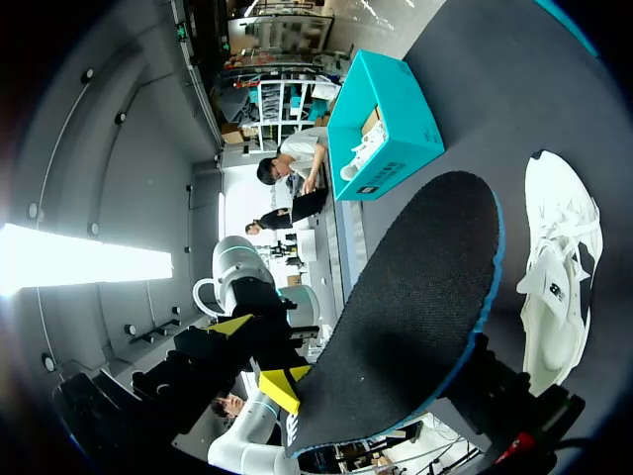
1. Would you say the spot at x=189, y=231 is behind the spot at x=406, y=121, depth-wise, from the camera's view?
Yes
2. what is distance between the spot at x=274, y=305 and the spot at x=406, y=121
Round it.
The Euclidean distance from the spot at x=274, y=305 to the spot at x=406, y=121 measures 0.4 m.
3. From the camera's point of view, which is nearer: the spot at x=333, y=255 or the spot at x=188, y=182?
Of the spot at x=188, y=182 and the spot at x=333, y=255, the one nearer the lens is the spot at x=333, y=255.
4. Range to the spot at x=187, y=264? Round it.
The depth at the spot at x=187, y=264 is 3.9 m.
